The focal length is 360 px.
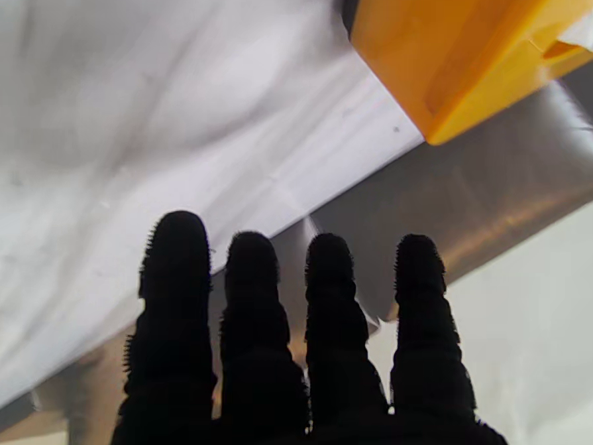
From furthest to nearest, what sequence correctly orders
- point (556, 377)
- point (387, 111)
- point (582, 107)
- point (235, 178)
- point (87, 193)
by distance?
1. point (582, 107)
2. point (556, 377)
3. point (387, 111)
4. point (235, 178)
5. point (87, 193)

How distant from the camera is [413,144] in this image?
1.514 feet

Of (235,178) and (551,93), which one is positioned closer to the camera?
(235,178)

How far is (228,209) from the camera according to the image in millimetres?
324

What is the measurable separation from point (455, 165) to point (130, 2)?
438mm

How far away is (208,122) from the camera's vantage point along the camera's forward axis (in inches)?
7.58

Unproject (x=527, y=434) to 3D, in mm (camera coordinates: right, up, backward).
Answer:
(267, -245, -391)

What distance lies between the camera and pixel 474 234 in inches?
17.44

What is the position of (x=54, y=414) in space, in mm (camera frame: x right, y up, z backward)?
(-326, -261, -527)

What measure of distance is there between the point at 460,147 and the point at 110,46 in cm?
44.6

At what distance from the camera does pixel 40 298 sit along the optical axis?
0.284 meters

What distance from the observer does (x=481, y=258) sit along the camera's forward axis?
1.431 ft

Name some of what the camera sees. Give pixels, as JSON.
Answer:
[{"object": "box", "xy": [464, 52]}]

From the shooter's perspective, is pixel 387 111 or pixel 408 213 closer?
pixel 387 111

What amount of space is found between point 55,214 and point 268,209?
0.208 meters

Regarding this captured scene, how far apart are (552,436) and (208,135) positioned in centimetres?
48.7

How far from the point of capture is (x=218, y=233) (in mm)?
365

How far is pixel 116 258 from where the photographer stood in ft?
0.961
